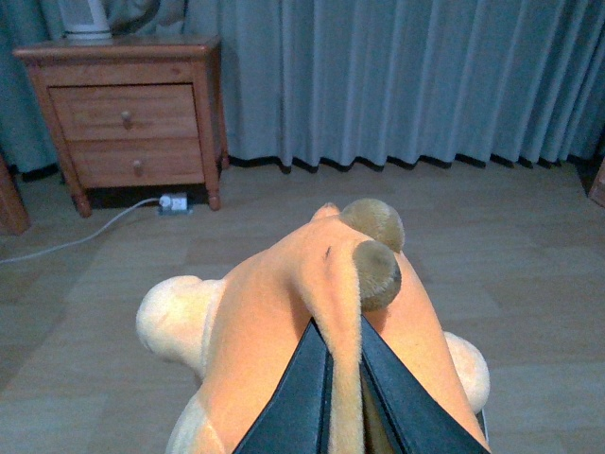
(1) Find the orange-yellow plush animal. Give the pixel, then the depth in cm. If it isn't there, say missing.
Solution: <274, 322>, 11.5 centimetres
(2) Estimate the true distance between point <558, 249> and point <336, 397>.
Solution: roughly 122.6 centimetres
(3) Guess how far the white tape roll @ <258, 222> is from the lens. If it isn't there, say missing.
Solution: missing
